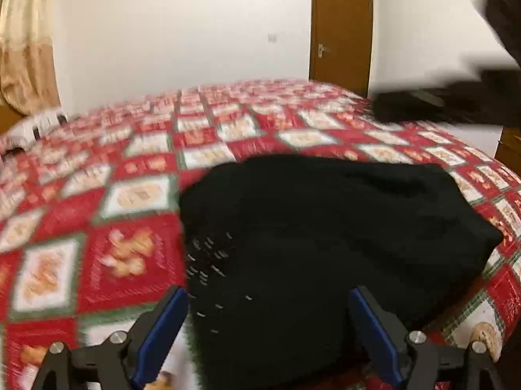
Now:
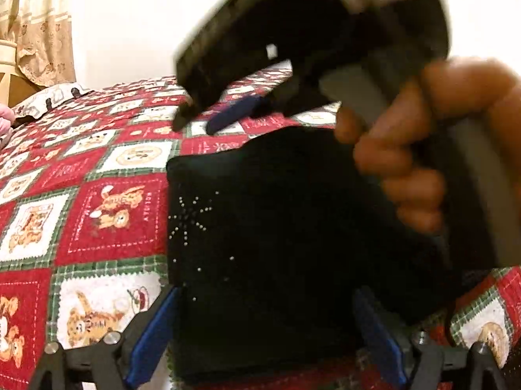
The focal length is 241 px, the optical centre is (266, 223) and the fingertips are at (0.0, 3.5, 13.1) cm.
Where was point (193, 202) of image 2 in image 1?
[205, 243]
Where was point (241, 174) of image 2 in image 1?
[246, 207]
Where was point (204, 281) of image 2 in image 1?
[222, 314]
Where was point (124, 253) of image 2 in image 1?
[146, 300]
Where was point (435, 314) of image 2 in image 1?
[429, 322]
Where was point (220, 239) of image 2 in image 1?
[236, 280]
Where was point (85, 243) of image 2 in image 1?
[106, 292]
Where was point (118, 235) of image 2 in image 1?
[137, 283]
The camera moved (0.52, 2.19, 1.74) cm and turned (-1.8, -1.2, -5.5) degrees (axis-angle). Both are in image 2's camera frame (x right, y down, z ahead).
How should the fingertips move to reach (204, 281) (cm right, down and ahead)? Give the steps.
Same point in image 1: (222, 314)
Lens distortion: too large to triangulate
Depth ≈ 11.1 cm
Right of the camera ≈ -3.0 cm
Down from the camera ≈ 2.8 cm
Offset = (right, down, depth) - fingertips = (-3.0, 2.8, 11.1) - (0.0, 3.5, 13.1) = (-3.0, -0.7, -2.0) cm
Between the fingers? maybe
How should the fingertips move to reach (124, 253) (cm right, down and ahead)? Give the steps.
Same point in image 1: (146, 300)
Lens distortion: too large to triangulate
Depth ≈ 13.3 cm
Right of the camera ≈ -9.0 cm
Down from the camera ≈ 1.9 cm
Offset = (right, down, depth) - fingertips = (-9.0, 1.9, 13.3) - (0.0, 3.5, 13.1) = (-9.0, -1.6, 0.2) cm
Between the fingers? no
